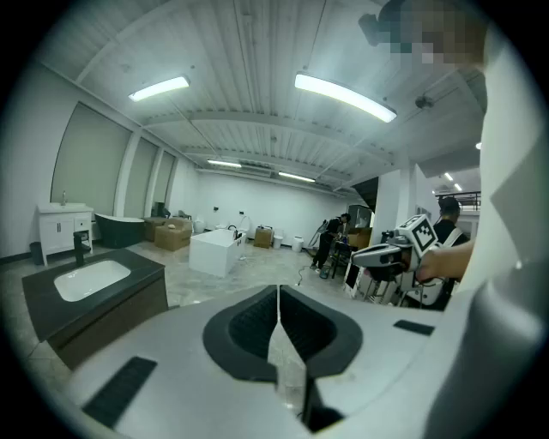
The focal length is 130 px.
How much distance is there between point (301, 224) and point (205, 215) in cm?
427.0

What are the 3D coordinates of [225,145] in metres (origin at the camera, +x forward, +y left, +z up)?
(3.359, 1.580, 2.248)

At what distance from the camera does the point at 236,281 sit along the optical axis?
207.3 cm

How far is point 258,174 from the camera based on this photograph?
478.2 centimetres

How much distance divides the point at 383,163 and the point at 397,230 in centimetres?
324.5

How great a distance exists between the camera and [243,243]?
338.4 centimetres

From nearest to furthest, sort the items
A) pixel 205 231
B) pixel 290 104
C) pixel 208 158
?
pixel 290 104, pixel 208 158, pixel 205 231

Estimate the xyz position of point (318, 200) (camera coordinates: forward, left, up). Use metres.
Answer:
(5.536, -1.777, 0.916)

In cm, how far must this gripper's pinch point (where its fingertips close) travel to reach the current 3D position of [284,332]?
161.2

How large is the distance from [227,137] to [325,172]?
3032 millimetres

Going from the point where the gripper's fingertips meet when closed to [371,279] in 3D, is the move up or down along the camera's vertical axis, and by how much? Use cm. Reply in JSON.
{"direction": "down", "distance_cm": 104.2}

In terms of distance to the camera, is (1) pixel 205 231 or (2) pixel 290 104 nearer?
(2) pixel 290 104

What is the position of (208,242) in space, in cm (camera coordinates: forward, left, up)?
(206.6, 122.1, -37.1)

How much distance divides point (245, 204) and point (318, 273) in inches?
154.21

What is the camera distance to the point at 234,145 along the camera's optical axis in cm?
333.7

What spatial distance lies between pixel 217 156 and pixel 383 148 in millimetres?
4510

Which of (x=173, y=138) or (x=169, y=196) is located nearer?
(x=173, y=138)

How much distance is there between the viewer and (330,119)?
5.827 feet

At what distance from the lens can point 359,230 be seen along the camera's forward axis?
331.0 centimetres

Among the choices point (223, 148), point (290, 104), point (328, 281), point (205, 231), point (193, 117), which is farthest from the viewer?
point (205, 231)

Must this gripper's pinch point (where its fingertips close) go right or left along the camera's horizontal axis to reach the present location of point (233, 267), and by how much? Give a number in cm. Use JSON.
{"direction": "left", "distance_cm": 95.8}

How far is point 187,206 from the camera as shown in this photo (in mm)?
4753

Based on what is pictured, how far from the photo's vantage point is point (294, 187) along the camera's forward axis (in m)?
5.461

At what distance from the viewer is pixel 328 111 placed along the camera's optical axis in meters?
1.623

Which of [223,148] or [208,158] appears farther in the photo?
[208,158]

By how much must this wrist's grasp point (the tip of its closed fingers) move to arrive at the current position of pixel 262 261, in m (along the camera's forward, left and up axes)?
(3.256, 0.424, -1.028)

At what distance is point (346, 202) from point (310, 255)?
3.031m
